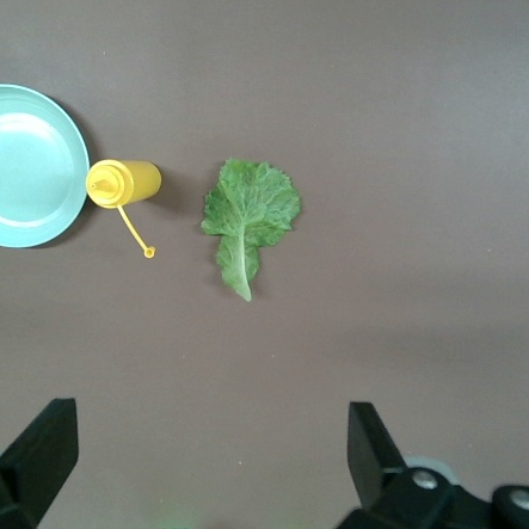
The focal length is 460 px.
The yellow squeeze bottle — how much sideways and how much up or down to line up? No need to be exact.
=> The offset is 11 centimeters to the left and 8 centimeters up.
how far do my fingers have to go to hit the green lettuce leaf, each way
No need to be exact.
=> The fingertips need to go 1 centimeter to the right, 5 centimeters up and 42 centimeters forward.
